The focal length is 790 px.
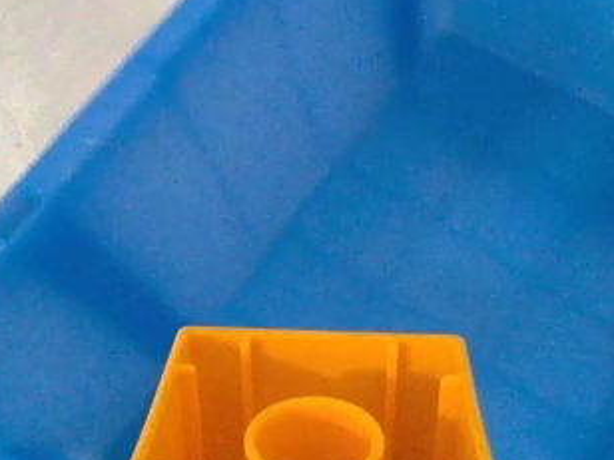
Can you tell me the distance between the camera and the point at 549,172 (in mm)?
273

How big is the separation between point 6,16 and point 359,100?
0.565 ft

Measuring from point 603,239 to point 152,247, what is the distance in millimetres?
147

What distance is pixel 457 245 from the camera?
0.882 ft

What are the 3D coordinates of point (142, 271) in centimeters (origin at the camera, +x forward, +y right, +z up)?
(22.3, -4.7, -1.2)

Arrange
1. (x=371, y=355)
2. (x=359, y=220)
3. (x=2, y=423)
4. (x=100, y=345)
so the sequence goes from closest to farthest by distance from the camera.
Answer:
(x=371, y=355) < (x=2, y=423) < (x=100, y=345) < (x=359, y=220)

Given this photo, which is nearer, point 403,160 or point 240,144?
point 240,144

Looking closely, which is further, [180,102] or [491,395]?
[491,395]

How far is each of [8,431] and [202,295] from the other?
75 mm

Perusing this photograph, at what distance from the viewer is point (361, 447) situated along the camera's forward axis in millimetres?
80

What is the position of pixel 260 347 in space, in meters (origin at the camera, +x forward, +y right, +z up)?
(0.086, -0.005, -0.013)

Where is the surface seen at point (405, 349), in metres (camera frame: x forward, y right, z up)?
(0.085, 0.011, -0.013)

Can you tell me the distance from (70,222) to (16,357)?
0.039 m

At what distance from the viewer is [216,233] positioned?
0.247 meters

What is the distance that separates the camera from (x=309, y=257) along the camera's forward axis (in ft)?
0.906

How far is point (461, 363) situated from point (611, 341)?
0.610 ft

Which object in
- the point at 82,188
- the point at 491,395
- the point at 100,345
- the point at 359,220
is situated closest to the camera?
the point at 82,188

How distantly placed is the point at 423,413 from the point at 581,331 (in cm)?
18.2

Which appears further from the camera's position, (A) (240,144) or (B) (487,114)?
(B) (487,114)

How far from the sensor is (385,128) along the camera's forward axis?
29.0 cm

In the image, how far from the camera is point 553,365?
0.814 ft

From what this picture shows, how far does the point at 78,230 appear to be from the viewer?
18.9 centimetres

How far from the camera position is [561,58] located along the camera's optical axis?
10.64 inches
